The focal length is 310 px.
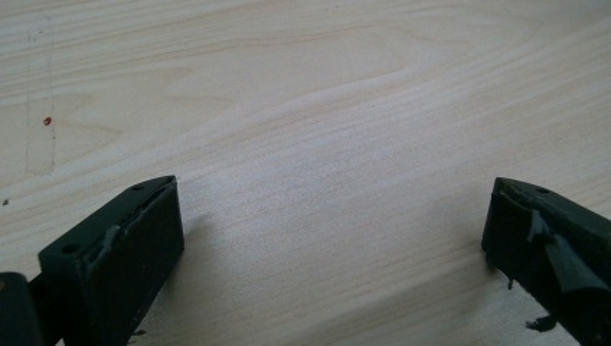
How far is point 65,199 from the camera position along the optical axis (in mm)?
105

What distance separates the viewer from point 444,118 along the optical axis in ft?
0.40

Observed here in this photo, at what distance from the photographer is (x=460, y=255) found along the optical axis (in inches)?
3.91

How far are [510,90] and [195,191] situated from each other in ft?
0.43

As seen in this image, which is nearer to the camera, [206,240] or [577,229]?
[577,229]

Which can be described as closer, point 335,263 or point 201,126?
point 335,263

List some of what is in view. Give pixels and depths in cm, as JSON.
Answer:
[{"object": "light wooden table", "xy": [303, 108], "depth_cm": 12.3}]

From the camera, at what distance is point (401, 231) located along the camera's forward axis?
10.2cm

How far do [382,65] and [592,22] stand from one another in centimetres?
10.6

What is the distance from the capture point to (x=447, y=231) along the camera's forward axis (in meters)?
0.10

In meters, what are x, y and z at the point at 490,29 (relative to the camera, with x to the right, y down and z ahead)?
(0.086, -0.067, 0.144)

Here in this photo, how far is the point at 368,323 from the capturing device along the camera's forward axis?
3.57 inches

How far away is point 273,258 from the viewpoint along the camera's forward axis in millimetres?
98

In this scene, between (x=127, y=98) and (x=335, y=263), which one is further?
(x=127, y=98)

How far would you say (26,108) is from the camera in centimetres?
12.0

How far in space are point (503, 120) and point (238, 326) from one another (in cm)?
12.1

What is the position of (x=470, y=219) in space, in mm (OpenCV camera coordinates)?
(55, 16, 104)

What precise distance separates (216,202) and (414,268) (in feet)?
0.22
